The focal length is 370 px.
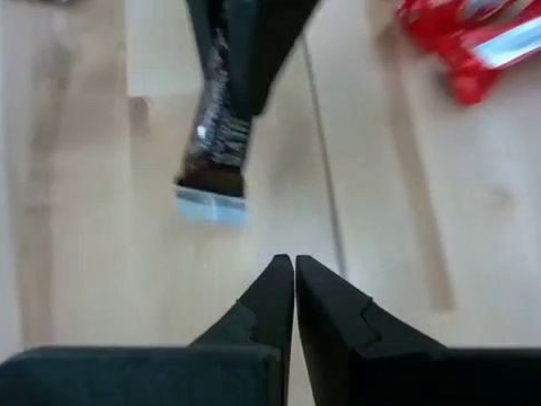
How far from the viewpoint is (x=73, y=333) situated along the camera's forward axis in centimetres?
13.9

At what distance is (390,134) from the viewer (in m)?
0.17

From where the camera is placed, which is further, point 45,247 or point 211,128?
point 45,247

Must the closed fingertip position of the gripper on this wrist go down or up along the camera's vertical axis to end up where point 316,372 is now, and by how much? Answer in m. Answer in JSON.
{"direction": "down", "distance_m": 0.019}

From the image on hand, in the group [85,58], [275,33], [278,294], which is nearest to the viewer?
[278,294]

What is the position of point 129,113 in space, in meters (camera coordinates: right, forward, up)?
(-0.064, 0.164, 0.041)

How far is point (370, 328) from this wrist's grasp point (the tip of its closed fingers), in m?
0.05

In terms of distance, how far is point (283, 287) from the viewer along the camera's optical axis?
82mm

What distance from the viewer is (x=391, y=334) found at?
0.202 ft

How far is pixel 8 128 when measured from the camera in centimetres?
15.8

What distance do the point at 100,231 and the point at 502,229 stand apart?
17.4cm

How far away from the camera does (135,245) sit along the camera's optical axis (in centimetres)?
14.9

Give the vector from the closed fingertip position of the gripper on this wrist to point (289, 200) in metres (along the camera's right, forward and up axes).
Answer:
(0.001, 0.050, 0.021)

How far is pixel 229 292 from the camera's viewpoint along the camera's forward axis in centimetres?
14.7

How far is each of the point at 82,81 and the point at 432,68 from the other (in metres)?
0.17

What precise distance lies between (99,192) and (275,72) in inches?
3.52

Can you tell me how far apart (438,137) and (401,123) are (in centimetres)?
1.9

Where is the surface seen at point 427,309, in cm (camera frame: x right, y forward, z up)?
(6.5, 15.2, -4.4)

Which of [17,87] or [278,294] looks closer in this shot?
[278,294]

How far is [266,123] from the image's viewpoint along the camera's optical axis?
168 mm

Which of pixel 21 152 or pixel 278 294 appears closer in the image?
pixel 278 294

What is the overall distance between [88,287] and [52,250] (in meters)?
0.02

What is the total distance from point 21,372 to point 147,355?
0.49 inches

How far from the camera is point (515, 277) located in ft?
0.52

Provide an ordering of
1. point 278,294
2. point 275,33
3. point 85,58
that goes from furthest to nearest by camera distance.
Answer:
point 85,58, point 275,33, point 278,294

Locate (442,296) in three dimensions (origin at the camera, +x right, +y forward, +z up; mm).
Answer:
(72, 154, -39)

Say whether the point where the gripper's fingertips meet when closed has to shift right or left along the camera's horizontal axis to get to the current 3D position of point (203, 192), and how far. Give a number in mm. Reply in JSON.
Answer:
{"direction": "left", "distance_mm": 31}
